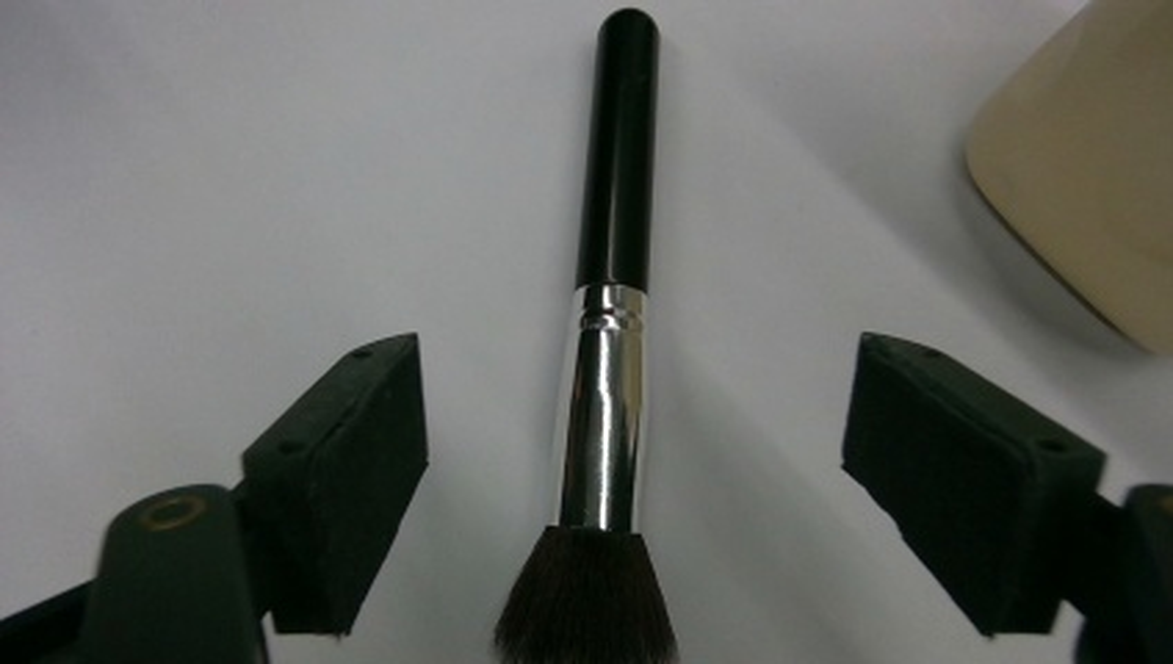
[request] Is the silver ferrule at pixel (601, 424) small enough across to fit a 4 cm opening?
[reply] Yes.
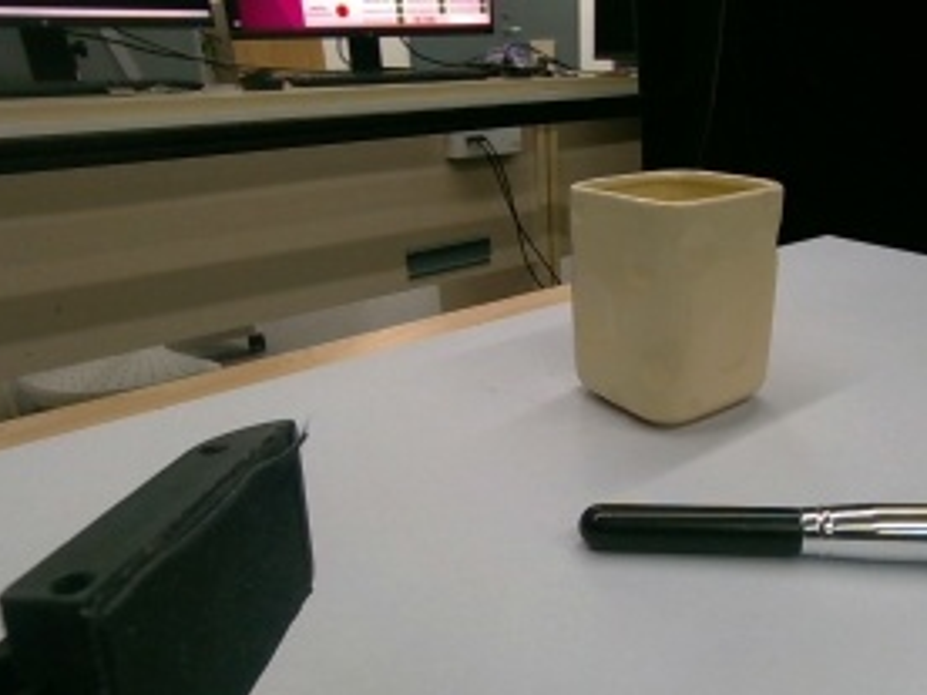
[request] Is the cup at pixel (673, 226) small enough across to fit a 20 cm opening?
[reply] Yes.
